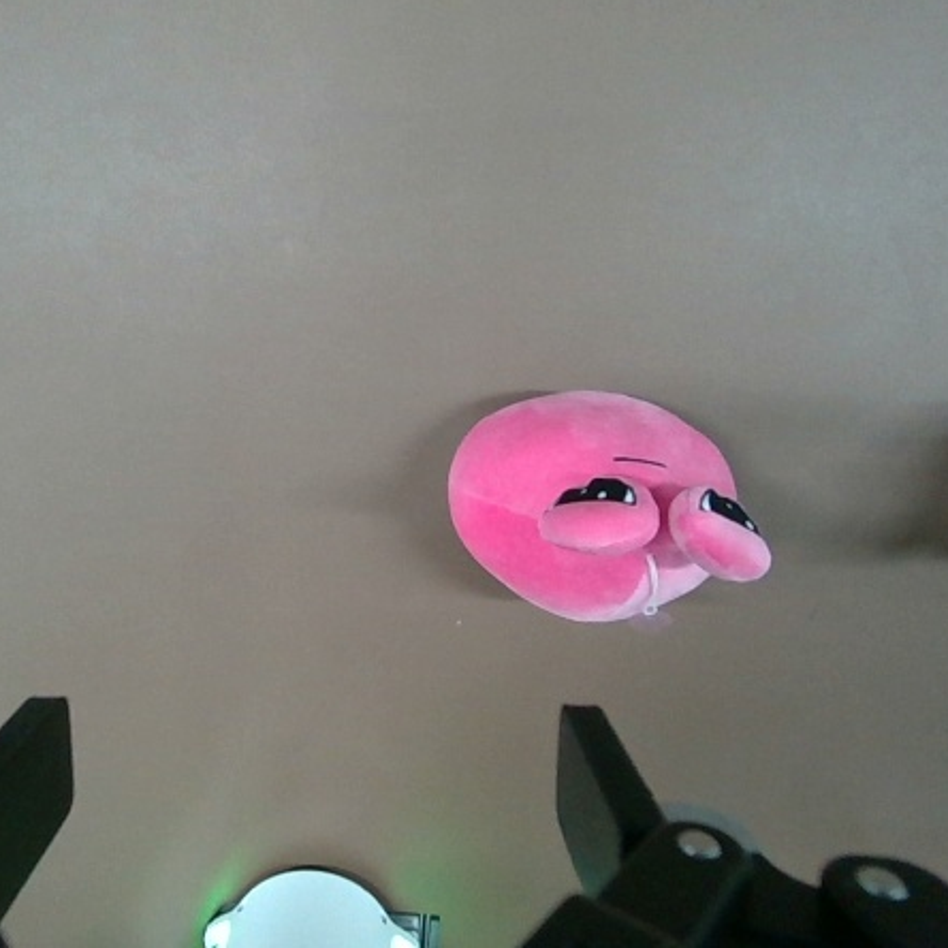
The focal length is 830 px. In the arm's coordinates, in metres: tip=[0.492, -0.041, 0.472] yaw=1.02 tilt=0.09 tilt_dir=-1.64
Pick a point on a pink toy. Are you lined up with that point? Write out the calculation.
Pink toy: pixel (596, 504)
Spot straight below the gripper: (403, 444)
Offset right in the picture ≈ 0.112 m
Offset up in the picture ≈ -0.011 m
Picture right, in the arm's axes = (cos(yaw), sin(yaw)) = (cos(1.02), sin(1.02)) = (0.523, 0.852)
Picture up, in the arm's axes = (-sin(yaw), cos(yaw)) = (-0.852, 0.523)
Move = offset right × picture right + offset up × picture up = 0.112 × (0.523, 0.852) + (-0.011) × (-0.852, 0.523) = (0.068, 0.090) m
Target = tip + move = (0.492, -0.041) + (0.068, 0.090) = (0.560, 0.049) m
Distance to move = √(0.068² + 0.090²) = 0.113 m
Lined up (within 0.02 m)? 0.113 ≥ 0.02, so no
